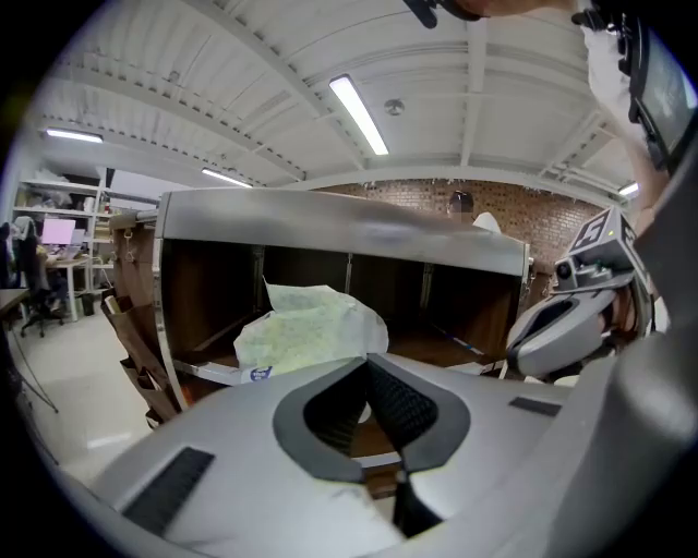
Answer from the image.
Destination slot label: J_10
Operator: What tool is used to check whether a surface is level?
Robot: A spirit level
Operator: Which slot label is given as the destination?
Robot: The destination slot label is J_10.
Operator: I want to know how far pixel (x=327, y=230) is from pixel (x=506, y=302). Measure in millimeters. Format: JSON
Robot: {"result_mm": 431}
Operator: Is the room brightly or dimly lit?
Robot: Brightly lit
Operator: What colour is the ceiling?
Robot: White
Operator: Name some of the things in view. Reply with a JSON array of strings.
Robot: ["gripper jaws", "ceiling lights", "brick wall", "computer monitor", "office chair", "shelves"]
